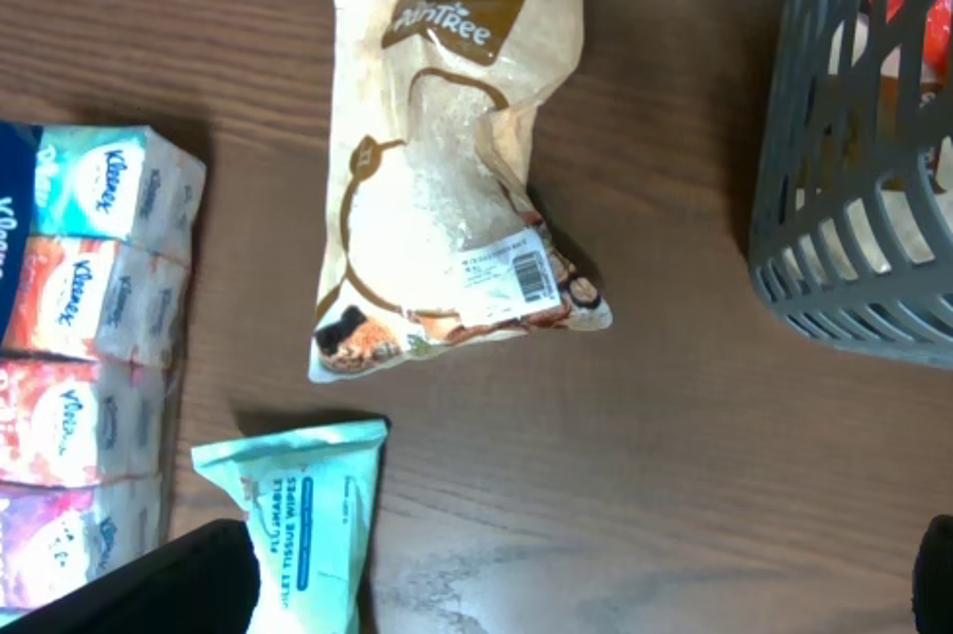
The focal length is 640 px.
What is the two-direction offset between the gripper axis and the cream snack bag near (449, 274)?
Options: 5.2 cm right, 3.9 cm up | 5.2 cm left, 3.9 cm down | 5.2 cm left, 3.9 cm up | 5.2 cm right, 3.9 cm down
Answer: 5.2 cm left, 3.9 cm down
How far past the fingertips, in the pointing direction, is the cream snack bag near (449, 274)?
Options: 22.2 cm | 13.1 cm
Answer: 22.2 cm
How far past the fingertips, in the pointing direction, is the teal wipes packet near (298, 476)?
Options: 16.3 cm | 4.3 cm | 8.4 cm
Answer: 16.3 cm
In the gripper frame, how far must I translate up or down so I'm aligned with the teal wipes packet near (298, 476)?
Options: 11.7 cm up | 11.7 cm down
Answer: 11.7 cm down
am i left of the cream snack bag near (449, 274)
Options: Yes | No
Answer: No
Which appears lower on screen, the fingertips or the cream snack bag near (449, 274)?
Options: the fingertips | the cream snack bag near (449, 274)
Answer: the fingertips
